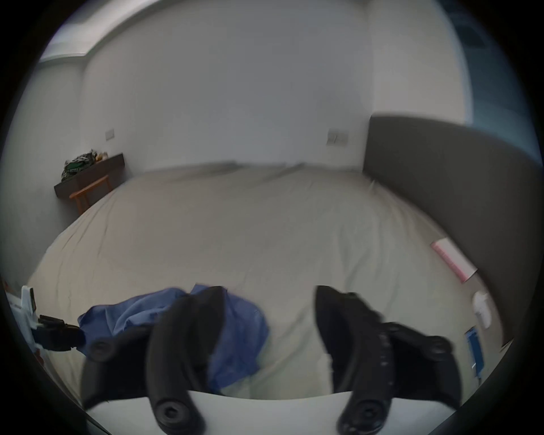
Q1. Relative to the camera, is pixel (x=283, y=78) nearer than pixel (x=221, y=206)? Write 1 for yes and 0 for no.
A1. 0

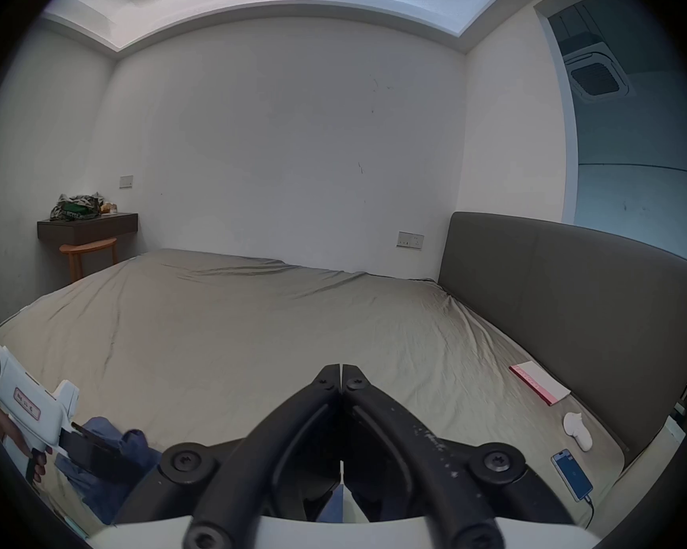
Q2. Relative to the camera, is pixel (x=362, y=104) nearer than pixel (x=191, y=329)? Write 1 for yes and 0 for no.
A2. 0

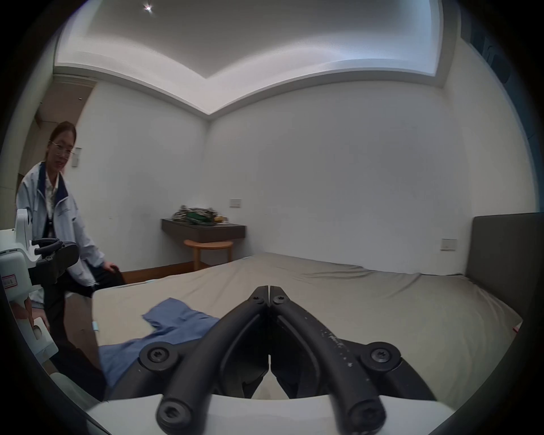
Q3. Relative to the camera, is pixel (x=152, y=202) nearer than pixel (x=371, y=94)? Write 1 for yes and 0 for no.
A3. 0

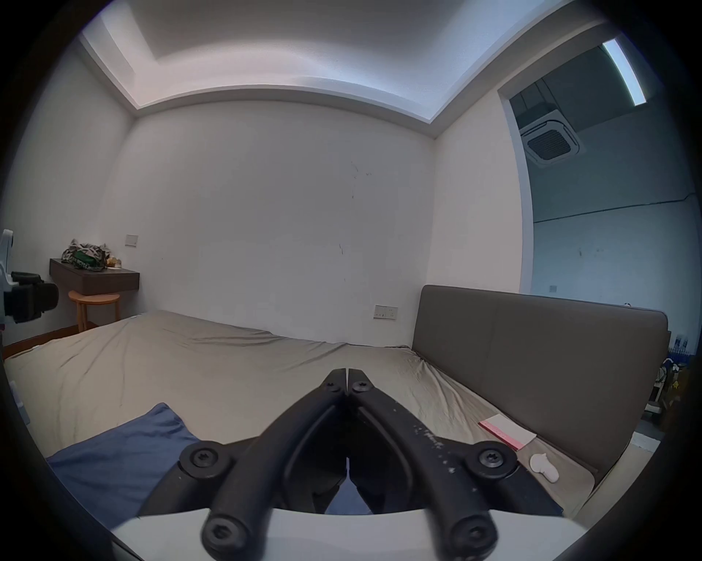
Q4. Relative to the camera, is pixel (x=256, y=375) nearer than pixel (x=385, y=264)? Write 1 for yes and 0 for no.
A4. 1

